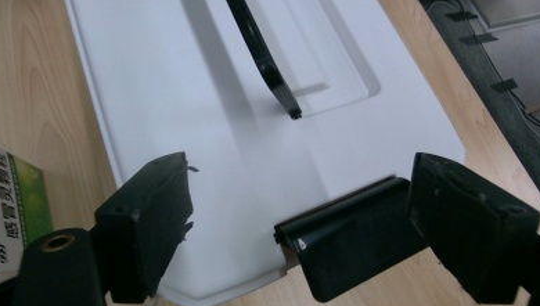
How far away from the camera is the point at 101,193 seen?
0.851ft

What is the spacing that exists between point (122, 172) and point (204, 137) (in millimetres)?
38

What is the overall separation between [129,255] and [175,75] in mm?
105

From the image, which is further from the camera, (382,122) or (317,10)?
(317,10)

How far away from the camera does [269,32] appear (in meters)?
0.174

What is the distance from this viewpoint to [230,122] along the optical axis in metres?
0.146

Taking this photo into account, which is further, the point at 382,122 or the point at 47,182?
the point at 47,182

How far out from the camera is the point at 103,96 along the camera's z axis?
140 millimetres

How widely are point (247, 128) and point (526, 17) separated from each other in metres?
1.965

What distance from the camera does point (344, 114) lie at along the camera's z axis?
6.31 inches

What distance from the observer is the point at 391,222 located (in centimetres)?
13.3

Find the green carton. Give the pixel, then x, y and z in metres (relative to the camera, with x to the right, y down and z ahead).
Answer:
(6, 216), at (-0.164, 0.040, 0.188)

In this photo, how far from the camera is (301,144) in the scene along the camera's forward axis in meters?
0.150

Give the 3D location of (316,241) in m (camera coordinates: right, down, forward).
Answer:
(0.019, 0.037, 0.125)

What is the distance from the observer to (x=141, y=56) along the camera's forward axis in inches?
5.90

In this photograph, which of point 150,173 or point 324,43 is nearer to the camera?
point 150,173

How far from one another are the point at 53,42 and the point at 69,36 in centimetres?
1.6

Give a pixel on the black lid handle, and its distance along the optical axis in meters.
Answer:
(259, 53), 0.117 meters

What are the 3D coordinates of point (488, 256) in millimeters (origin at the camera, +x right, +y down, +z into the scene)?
(48, 23, 64)
